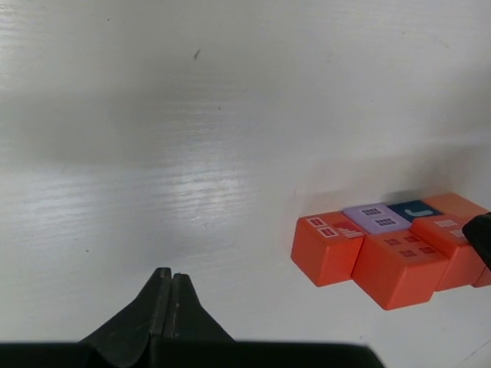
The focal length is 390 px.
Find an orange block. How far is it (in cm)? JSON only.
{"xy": [327, 242], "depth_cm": 20.7}
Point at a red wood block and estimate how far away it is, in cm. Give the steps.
Location: (441, 231)
Edge pixels: (437, 216), (460, 286)
Apparent size = √((460 - 437)² + (286 - 216)²) = 74 px
True size ≈ 4.0 cm
Depth = focal length × true size / apparent size = 390 × 4.0 / 74 = 21.1 cm
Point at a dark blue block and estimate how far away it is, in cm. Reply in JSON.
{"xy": [413, 209], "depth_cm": 23.7}
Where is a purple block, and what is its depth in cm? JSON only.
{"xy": [373, 217], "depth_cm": 22.6}
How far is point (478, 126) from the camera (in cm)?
23.3
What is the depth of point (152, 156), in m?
0.179
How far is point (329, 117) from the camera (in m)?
0.197
